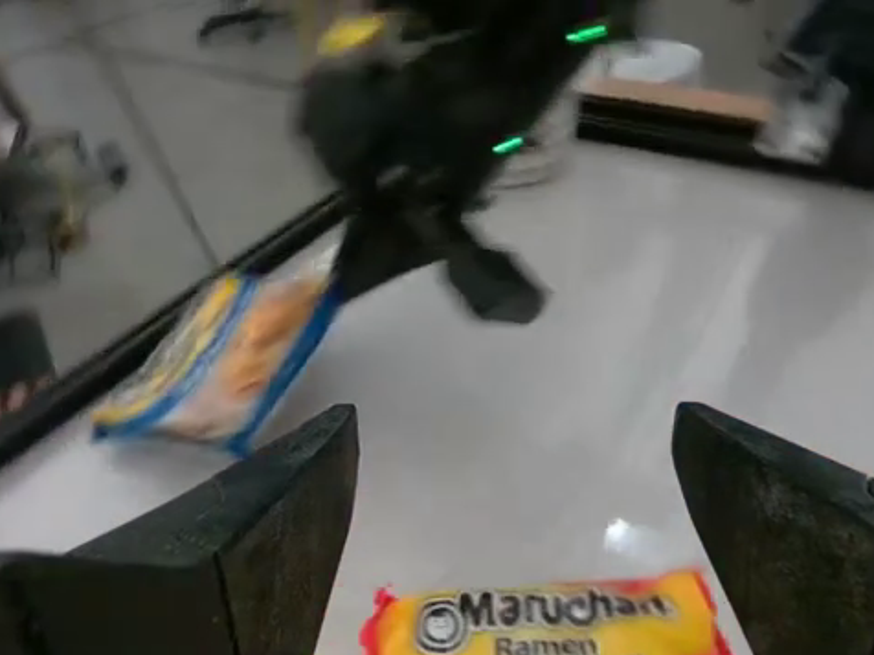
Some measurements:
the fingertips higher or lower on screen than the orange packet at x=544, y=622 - Higher.
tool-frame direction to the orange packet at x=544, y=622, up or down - Down.
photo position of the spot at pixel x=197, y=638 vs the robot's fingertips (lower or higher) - Lower.
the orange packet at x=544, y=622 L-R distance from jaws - 1.9 cm to the right.
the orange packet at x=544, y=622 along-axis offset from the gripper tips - 7.3 cm.
